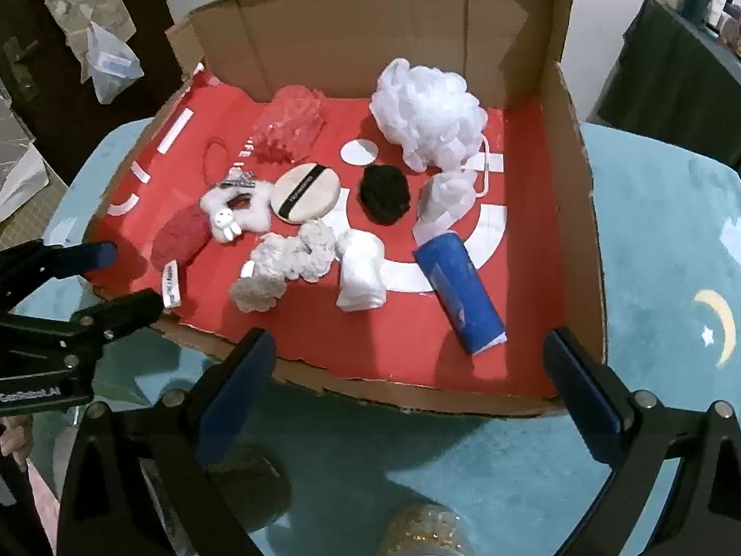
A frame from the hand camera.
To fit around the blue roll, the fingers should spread 2.7 cm.
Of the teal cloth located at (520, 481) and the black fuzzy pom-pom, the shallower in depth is the teal cloth.
